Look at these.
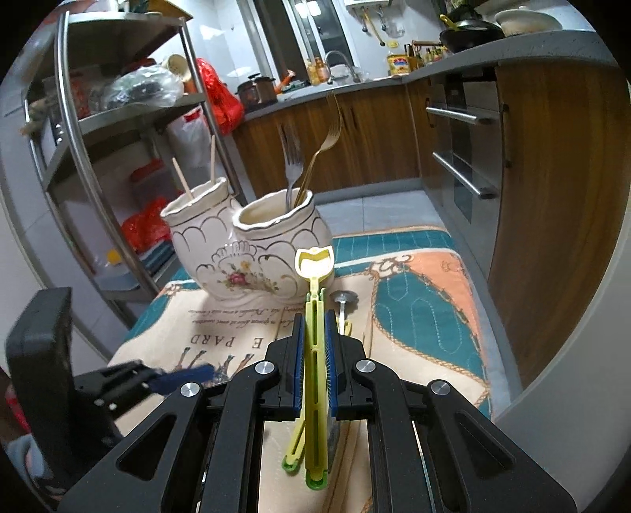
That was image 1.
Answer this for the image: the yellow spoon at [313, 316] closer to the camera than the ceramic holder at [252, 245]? Yes.
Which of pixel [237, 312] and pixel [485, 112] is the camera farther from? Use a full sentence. Comparing how far pixel [237, 312] and pixel [485, 112] are from the camera, the farther is pixel [485, 112].
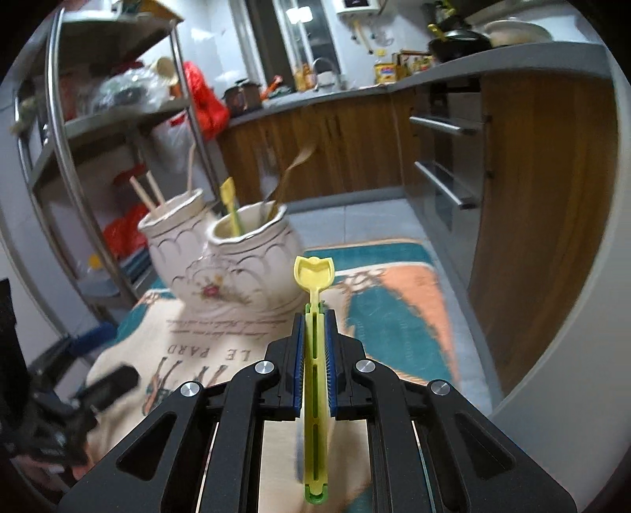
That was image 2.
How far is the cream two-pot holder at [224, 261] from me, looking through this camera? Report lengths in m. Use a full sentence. The camera sees the cream two-pot holder at [224, 261] at a depth of 0.212 m.
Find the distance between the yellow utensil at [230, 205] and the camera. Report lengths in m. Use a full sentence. The photo places the yellow utensil at [230, 205] at a depth of 0.247 m.
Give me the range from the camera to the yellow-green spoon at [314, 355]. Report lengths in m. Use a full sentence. From the viewpoint of this photo, the yellow-green spoon at [314, 355] is 0.105 m away.
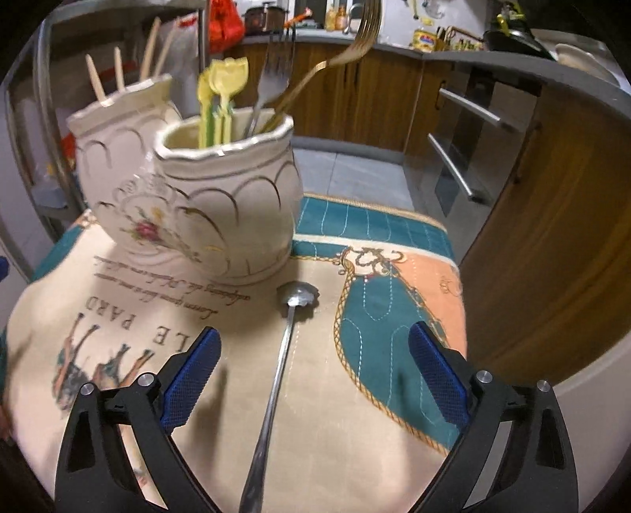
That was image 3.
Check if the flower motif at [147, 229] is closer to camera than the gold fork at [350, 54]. No.
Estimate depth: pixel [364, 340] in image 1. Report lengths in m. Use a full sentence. From the lens, pixel [364, 340] in image 1 is about 0.195 m away.
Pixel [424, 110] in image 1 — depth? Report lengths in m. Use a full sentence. The camera is separated from pixel [424, 110] in image 1 by 0.975 m.
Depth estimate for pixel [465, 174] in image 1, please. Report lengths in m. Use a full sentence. The camera sees pixel [465, 174] in image 1 at a depth of 0.699 m.
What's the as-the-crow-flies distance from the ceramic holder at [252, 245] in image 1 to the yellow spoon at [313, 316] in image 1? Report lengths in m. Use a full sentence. The distance separating the ceramic holder at [252, 245] in image 1 and the yellow spoon at [313, 316] in image 1 is roughly 0.112 m.
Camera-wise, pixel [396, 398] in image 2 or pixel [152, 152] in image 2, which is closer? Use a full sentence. Of pixel [396, 398] in image 2 and pixel [152, 152] in image 2, the one in front from the camera's view is pixel [396, 398] in image 2.
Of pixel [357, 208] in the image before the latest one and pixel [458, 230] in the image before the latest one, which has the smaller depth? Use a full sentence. In the comparison between pixel [357, 208] in the image before the latest one and pixel [458, 230] in the image before the latest one, the closer to the camera is pixel [458, 230] in the image before the latest one.
